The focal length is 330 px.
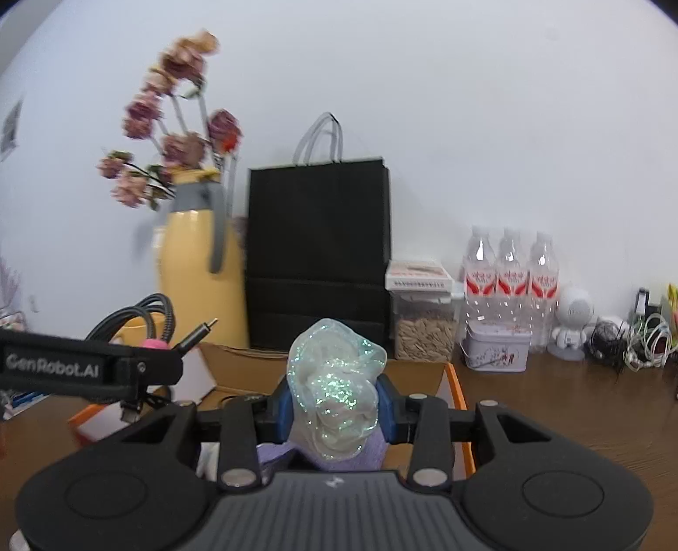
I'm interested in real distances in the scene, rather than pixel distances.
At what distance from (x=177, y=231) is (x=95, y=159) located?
2.403ft

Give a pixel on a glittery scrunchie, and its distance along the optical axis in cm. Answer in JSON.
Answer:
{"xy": [336, 392], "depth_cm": 12.0}

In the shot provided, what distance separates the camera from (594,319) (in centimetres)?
51.0

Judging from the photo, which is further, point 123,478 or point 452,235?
point 452,235

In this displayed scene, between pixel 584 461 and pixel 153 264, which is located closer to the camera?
pixel 584 461

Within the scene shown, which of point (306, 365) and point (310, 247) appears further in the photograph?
point (310, 247)

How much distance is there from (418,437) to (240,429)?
1.73 inches

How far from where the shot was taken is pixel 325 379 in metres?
0.12

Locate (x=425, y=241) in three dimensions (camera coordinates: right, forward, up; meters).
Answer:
(0.163, 0.599, 0.065)

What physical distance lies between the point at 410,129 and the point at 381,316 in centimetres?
35.7

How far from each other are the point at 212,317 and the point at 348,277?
22.4 centimetres

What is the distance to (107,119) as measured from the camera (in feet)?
2.50

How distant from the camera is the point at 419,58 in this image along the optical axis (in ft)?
1.76

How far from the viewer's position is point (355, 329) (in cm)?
53.3

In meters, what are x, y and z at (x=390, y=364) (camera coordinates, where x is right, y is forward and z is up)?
(0.059, 0.355, -0.099)

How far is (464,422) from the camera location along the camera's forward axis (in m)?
0.08

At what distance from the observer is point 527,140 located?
51.4cm

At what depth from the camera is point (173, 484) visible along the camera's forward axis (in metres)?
0.04
